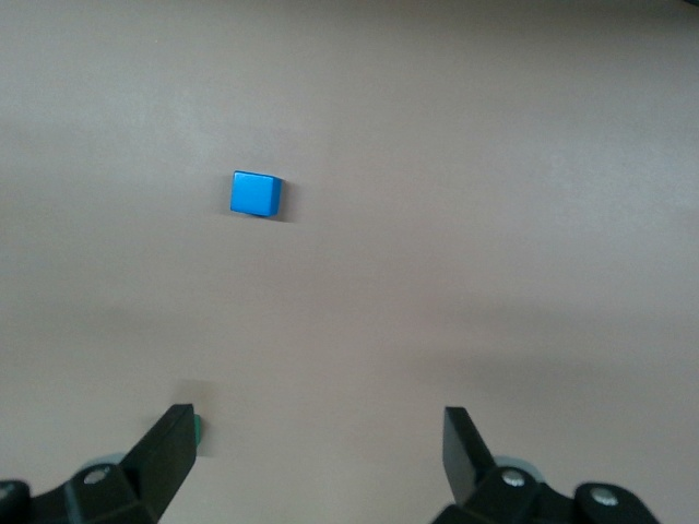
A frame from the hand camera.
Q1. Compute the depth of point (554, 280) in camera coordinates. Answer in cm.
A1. That's 56.7 cm.

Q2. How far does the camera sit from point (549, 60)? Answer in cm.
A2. Roughly 52.5 cm from the viewpoint.

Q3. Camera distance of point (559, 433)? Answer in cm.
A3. Close to 60.1 cm.

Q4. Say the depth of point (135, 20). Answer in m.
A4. 0.528 m from the camera.

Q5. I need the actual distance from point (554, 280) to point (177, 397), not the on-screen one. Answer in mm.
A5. The distance is about 552 mm.

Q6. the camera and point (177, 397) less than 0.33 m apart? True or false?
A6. false

